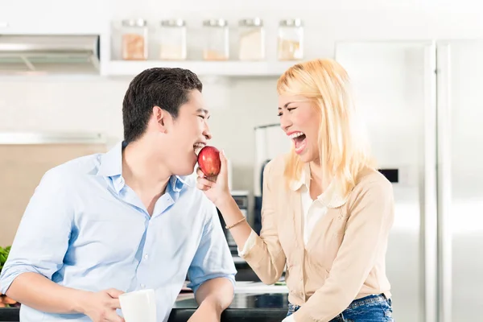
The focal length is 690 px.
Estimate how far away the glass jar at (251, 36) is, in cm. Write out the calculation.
Endpoints: (251, 17), (251, 60)
Physical size ≈ 23.2 cm
Apparent size = 60 - 17 = 43 px
Depth = focal length · physical size / apparent size = 690 · 23.2 / 43 = 372.3 cm
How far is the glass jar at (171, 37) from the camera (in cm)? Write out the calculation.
Endpoints: (173, 19), (173, 60)
Physical size ≈ 22.1 cm
Apparent size = 60 - 19 = 41 px
Depth = focal length · physical size / apparent size = 690 · 22.1 / 41 = 371.9 cm
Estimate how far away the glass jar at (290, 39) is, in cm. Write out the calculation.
Endpoints: (290, 18), (290, 60)
Physical size ≈ 22.6 cm
Apparent size = 60 - 18 = 42 px
Depth = focal length · physical size / apparent size = 690 · 22.6 / 42 = 371.3 cm
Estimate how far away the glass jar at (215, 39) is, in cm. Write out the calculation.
Endpoints: (215, 18), (215, 60)
Physical size ≈ 22.7 cm
Apparent size = 60 - 18 = 42 px
Depth = focal length · physical size / apparent size = 690 · 22.7 / 42 = 372.9 cm
